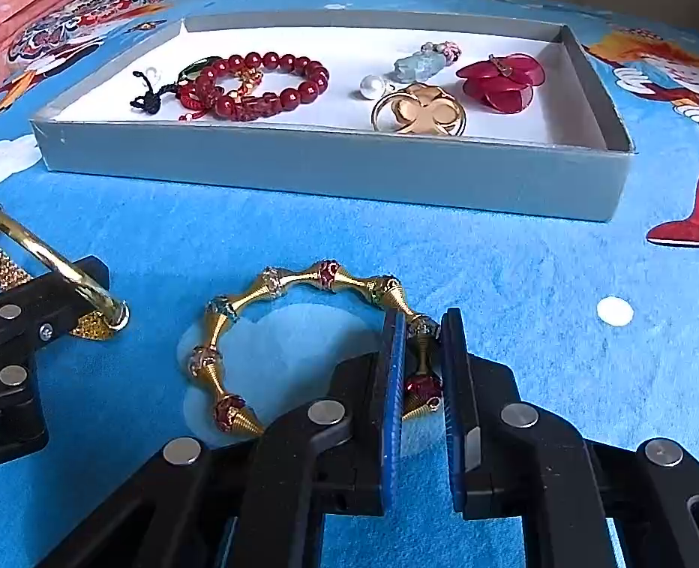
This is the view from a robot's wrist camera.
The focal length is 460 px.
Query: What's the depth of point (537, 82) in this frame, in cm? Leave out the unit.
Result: 20.9
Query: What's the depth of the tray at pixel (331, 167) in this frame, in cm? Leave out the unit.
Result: 17.2
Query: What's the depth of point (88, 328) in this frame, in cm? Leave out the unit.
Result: 13.9
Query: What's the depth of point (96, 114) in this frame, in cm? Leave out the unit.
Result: 24.4
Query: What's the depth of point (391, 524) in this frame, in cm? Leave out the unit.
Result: 9.9
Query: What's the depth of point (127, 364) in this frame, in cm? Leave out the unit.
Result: 13.6
